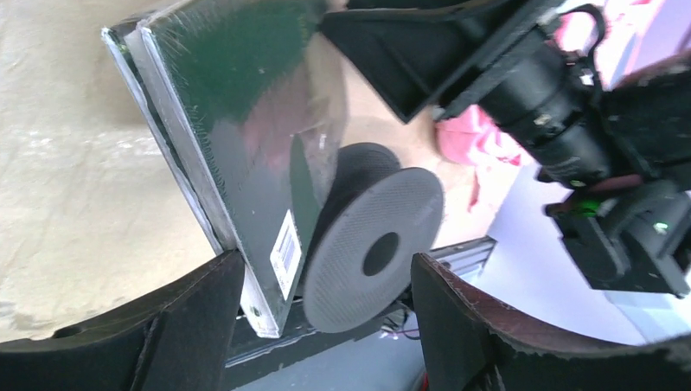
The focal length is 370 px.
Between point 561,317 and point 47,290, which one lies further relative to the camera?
point 561,317

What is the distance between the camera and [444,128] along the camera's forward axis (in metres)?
0.43

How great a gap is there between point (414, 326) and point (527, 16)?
25.00 inches

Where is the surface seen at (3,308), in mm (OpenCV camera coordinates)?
(-218, 72, 237)

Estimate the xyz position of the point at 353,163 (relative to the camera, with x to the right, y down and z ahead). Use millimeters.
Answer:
(7, -32, 367)

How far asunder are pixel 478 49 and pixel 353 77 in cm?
15.6

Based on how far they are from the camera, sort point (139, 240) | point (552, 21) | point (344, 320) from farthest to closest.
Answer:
point (344, 320) > point (139, 240) > point (552, 21)

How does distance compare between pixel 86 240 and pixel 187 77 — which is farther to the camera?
pixel 86 240

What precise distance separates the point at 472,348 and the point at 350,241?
268 mm

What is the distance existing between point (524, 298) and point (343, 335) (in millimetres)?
462

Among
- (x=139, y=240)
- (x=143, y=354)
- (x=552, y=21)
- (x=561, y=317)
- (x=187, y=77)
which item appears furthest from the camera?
(x=561, y=317)

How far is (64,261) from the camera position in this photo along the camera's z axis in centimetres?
24.7

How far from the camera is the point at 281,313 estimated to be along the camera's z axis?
0.17 meters

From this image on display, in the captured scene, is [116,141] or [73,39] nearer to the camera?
[73,39]

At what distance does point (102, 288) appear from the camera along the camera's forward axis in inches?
10.80

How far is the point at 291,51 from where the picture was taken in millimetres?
193

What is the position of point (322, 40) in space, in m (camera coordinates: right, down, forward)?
(-0.016, -0.104, 0.249)

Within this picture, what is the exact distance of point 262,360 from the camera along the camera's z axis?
0.45 meters

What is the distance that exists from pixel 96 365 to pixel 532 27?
0.22m

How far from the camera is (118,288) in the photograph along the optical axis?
0.927ft

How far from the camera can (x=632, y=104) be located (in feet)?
0.66

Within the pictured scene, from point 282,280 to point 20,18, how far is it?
179 millimetres

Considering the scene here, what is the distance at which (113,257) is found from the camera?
10.57 inches
